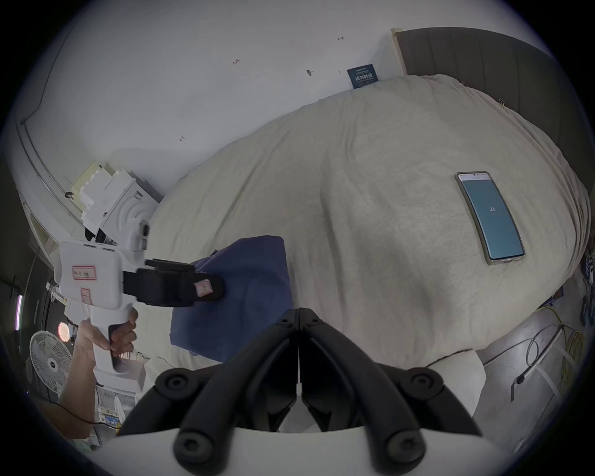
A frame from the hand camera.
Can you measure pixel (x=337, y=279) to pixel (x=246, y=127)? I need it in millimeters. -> 1172 mm
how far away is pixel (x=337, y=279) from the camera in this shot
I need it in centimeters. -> 21.7 cm
